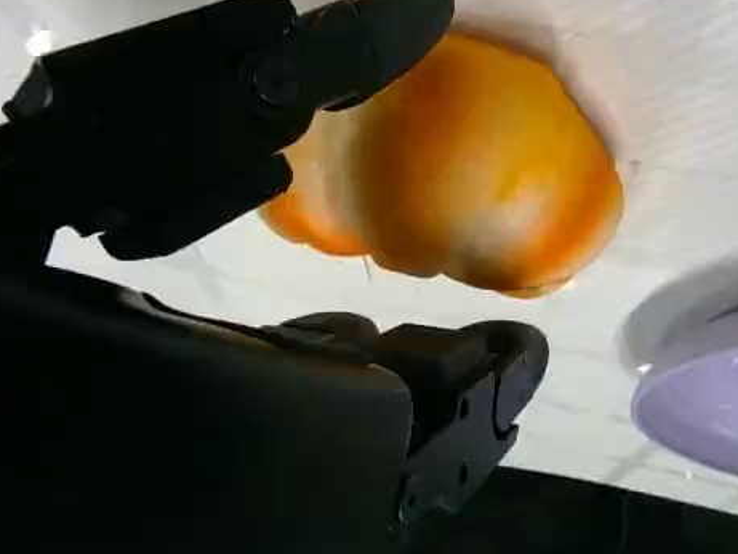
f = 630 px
- camera-to-point at (476, 124) distance: 13 centimeters
- camera-to-bread located at (457, 172) distance: 13 centimeters
- camera-to-point at (669, 210) distance: 18 centimeters
- camera-to-point at (288, 263) distance: 28 centimeters
- camera-to-point at (498, 207) distance: 14 centimeters
- camera-to-point at (423, 120) distance: 13 centimeters
